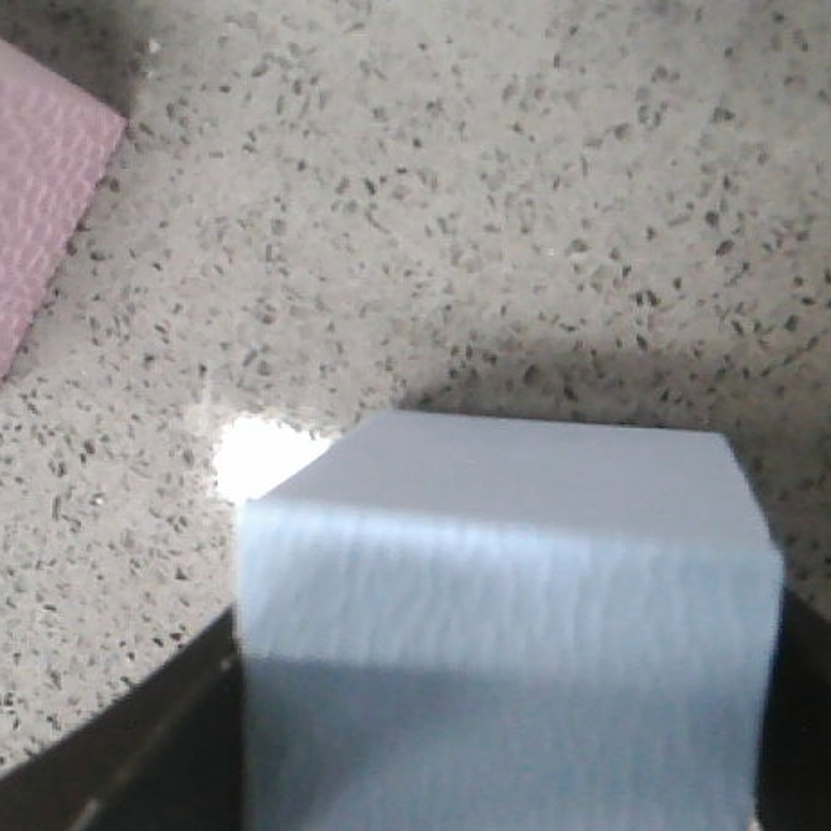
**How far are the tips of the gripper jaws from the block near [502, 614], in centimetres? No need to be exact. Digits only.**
2

